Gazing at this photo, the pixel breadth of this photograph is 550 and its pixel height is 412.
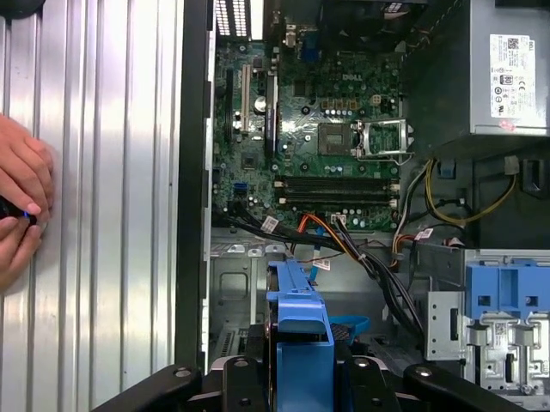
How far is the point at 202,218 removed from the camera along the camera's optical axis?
0.929 ft

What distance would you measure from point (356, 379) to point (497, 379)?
0.29 meters

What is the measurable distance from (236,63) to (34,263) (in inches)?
14.73

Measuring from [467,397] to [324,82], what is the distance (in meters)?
0.42

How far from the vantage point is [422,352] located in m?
0.32

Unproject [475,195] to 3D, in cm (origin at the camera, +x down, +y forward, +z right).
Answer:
(-2.0, 45.6, 27.3)

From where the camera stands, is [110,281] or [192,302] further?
[110,281]

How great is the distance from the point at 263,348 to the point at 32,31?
540 millimetres

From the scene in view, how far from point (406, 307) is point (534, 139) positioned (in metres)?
0.20

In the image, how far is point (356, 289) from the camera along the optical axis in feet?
1.51

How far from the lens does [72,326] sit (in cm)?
44.3

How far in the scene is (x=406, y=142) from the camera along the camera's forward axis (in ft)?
1.40

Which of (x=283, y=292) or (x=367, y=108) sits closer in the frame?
(x=283, y=292)

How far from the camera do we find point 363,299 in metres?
0.46

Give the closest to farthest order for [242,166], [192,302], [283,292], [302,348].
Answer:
[302,348]
[283,292]
[192,302]
[242,166]

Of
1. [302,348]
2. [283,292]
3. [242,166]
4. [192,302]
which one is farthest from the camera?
[242,166]

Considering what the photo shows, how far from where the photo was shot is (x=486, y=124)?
309 millimetres

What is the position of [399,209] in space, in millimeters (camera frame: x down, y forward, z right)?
(0, 449, 167)

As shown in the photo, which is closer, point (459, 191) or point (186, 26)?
point (186, 26)

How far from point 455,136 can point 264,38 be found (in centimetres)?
26.5

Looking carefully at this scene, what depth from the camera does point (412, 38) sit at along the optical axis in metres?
0.40

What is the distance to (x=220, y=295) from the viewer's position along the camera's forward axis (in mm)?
448

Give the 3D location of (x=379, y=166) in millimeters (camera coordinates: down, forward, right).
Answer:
(-58, 448, 140)
